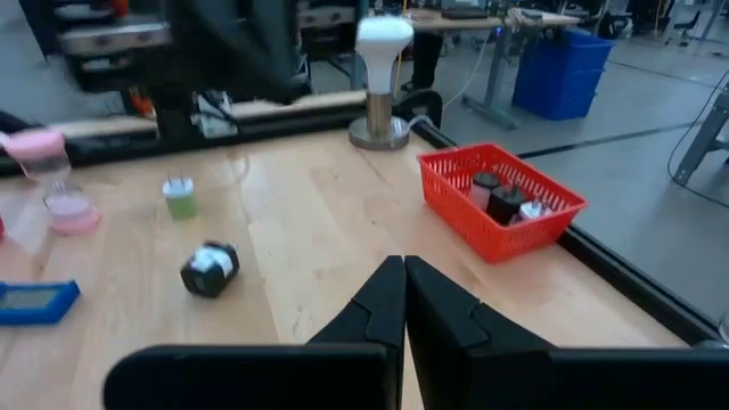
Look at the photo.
Query: To tow the blue timer toward the nearer side edge of the picture, do you pull it left?
Result: yes
Query: If you push the blue timer toward the centre of the photo, on which side of it are you, left or right?
Result: left
Query: Should the camera pan left to bring the basket at (x=499, y=243) to the centre of the shot?
Result: no
